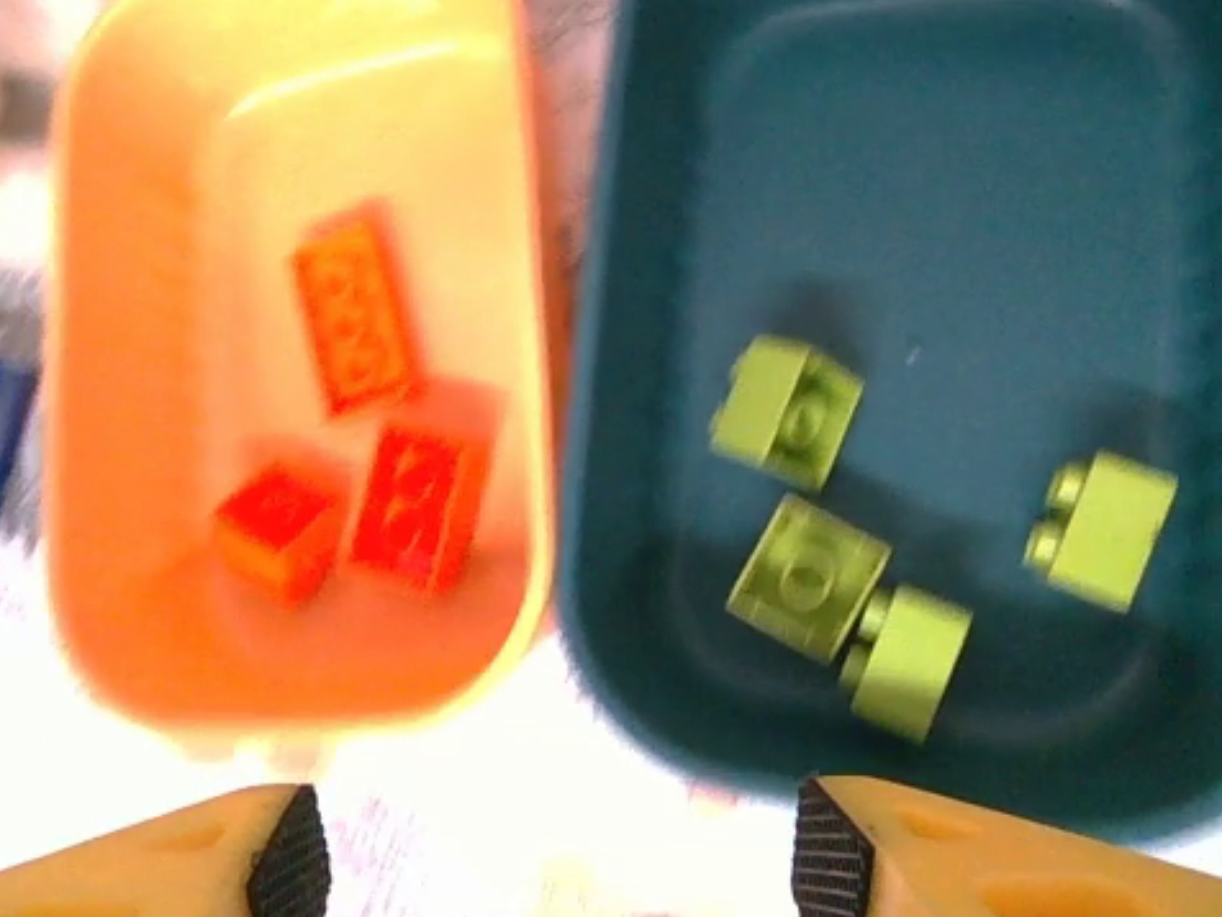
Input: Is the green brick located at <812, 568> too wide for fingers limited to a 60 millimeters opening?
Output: No.
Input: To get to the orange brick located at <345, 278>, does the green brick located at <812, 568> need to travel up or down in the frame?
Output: up
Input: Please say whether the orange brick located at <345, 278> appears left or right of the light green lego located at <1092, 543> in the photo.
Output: left
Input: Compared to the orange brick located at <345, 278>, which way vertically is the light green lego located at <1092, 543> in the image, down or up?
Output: down
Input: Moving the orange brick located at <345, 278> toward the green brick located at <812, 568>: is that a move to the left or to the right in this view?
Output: right
